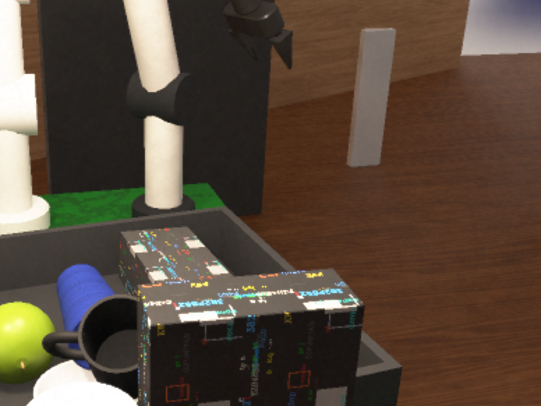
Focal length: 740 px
**Along the viewing direction, how far away is the spot at column 168, row 328 in cm?**
47.5

**Along the viewing direction, how far away is the mug at column 105, row 342 in cm?**
66.3

**Along the viewing direction, how far away is the spot at column 437, row 396 in cm?**
181.8

